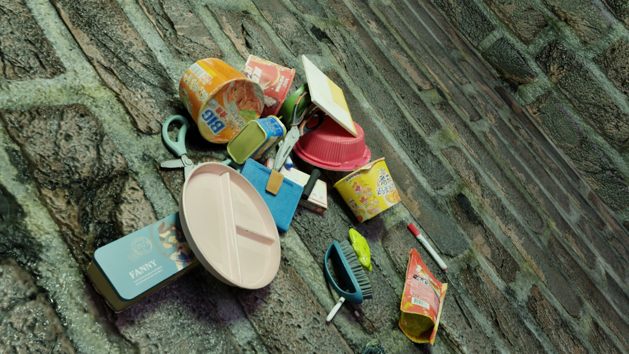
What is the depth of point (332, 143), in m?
1.03
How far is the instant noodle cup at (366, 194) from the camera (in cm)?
104.8
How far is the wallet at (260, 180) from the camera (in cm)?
88.8
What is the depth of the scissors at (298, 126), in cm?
98.0
